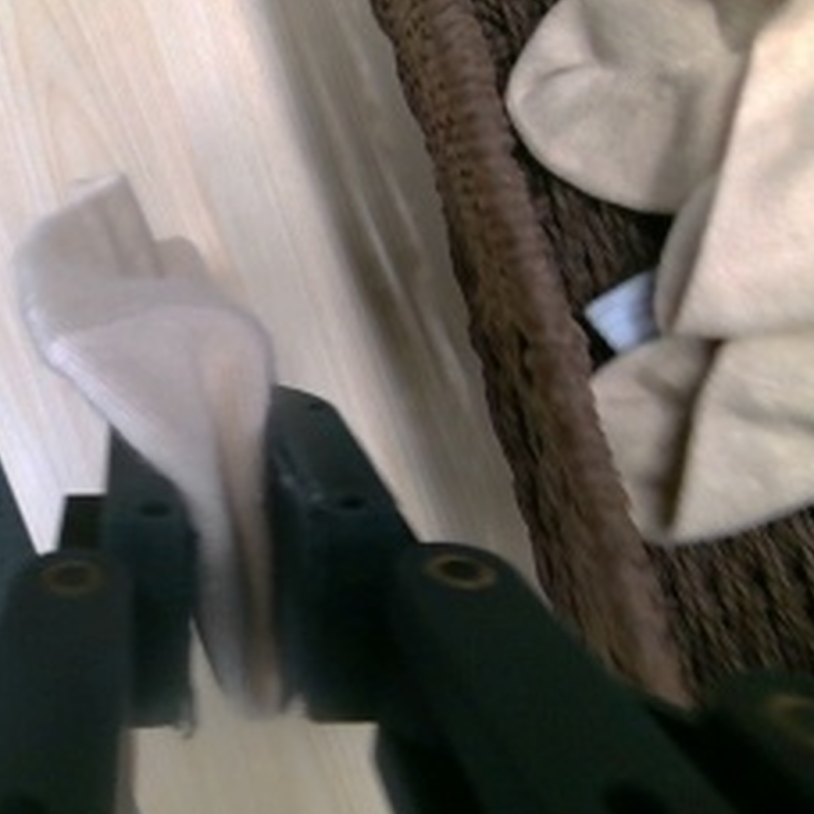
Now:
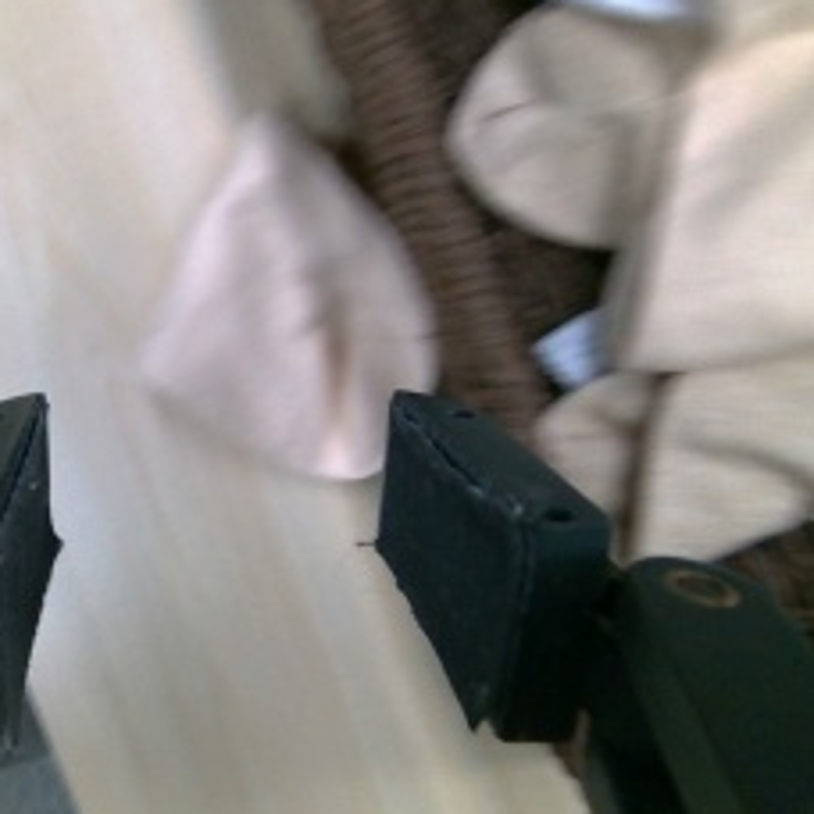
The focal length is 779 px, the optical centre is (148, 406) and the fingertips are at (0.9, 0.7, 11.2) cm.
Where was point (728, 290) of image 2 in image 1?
[784, 256]
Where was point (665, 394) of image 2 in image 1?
[716, 360]
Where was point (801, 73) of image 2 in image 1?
out of view
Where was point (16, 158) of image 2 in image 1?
[61, 120]
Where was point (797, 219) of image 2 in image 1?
out of view
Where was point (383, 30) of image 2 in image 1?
out of view
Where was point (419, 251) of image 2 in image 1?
[470, 214]
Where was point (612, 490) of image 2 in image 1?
[654, 455]
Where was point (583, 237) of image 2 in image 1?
[637, 201]
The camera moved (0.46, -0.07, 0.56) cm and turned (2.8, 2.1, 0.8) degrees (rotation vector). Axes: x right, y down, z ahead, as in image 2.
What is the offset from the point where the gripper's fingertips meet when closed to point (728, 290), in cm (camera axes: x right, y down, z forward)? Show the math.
Match in image 1: (784, 256)
Lens distortion: small
Corrected for the turn = (784, 256) rotated by (-2.8, -2.1, -0.8) degrees = (731, 290)
Parallax in x = 731 − 728 = 3 px, too small to triangulate
Estimated depth ≈ 18.6 cm
Right of the camera ≈ 14.0 cm
Down from the camera ≈ -2.8 cm
From the fingertips = (right, down, depth) − fingertips = (14.0, -2.8, 18.6) − (0.9, 0.7, 11.2) = (13.1, -3.5, 7.4) cm
Between the fingers? no
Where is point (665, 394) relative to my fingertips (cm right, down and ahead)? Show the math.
Match in image 1: (716, 360)
Lens distortion: small
Corrected for the turn = (716, 360) rotated by (-2.8, -2.1, -0.8) degrees = (672, 391)
Parallax in x = 672 − 665 = 7 px, too small to triangulate
Estimated depth ≈ 20.1 cm
Right of the camera ≈ 13.5 cm
Down from the camera ≈ -0.3 cm
From the fingertips = (right, down, depth) − fingertips = (13.5, -0.3, 20.1) − (0.9, 0.7, 11.2) = (12.6, -1.0, 8.9) cm
Between the fingers? no
